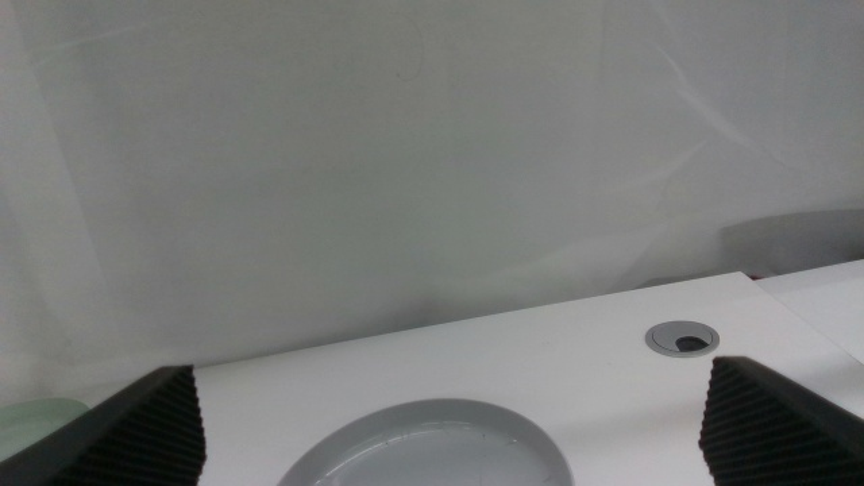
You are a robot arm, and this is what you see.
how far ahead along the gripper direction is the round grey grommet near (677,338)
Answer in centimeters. 36
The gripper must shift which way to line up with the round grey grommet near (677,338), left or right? right
